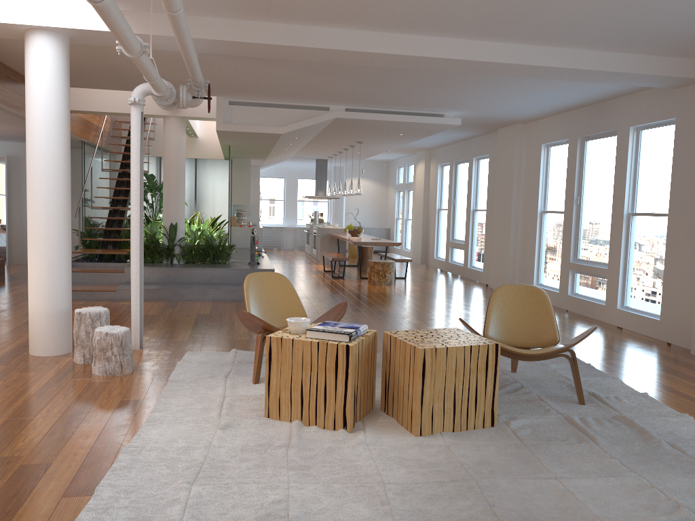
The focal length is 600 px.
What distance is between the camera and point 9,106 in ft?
21.5

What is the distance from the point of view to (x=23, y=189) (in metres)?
11.6

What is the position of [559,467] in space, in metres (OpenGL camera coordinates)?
(1.09, -1.06, -3.09)

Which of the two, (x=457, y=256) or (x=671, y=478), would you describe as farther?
(x=457, y=256)

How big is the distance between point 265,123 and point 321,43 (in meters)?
3.30

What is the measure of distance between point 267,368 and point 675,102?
5.21m

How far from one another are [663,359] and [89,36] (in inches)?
226

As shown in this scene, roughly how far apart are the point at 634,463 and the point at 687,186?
3.92 metres

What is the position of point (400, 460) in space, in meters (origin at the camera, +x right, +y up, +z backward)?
(0.28, -1.03, -3.11)

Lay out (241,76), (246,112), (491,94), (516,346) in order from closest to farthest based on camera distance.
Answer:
(516,346) → (241,76) → (491,94) → (246,112)

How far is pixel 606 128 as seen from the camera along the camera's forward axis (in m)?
7.41

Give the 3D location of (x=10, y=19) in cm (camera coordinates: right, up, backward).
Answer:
(-259, 185, -462)

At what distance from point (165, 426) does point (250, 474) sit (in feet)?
2.73

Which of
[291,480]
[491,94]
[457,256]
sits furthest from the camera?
[457,256]

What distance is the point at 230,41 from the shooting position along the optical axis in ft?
16.2

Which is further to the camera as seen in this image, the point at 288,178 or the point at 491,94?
the point at 288,178

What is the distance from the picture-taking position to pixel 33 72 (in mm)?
4756

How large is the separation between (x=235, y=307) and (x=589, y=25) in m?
5.00

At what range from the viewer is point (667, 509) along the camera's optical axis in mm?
2674

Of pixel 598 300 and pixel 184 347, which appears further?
pixel 598 300

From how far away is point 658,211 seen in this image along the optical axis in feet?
21.8

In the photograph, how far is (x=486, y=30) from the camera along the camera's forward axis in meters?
4.98

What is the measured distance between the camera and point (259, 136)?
849 cm
